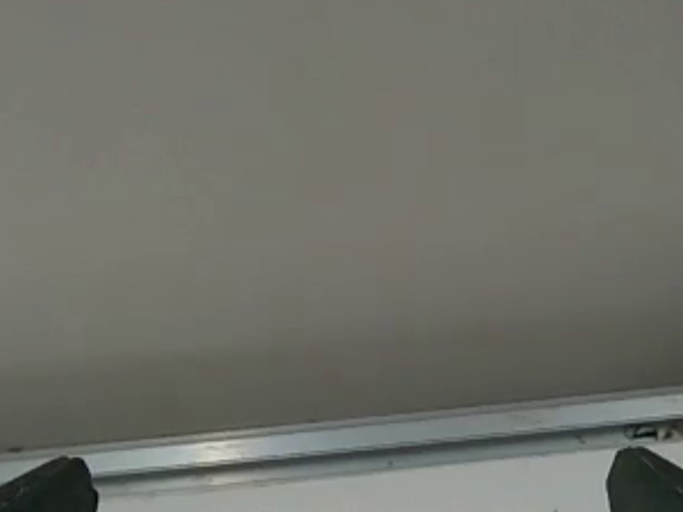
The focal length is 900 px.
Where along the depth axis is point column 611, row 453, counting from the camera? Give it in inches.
About 11.7 in.
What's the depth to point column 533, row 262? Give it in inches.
About 12.2 in.
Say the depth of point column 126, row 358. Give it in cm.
About 33.3 cm.
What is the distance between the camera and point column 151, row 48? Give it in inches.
About 9.3 in.
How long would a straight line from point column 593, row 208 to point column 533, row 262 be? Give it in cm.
About 2.9 cm.
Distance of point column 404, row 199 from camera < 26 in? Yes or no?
Yes.
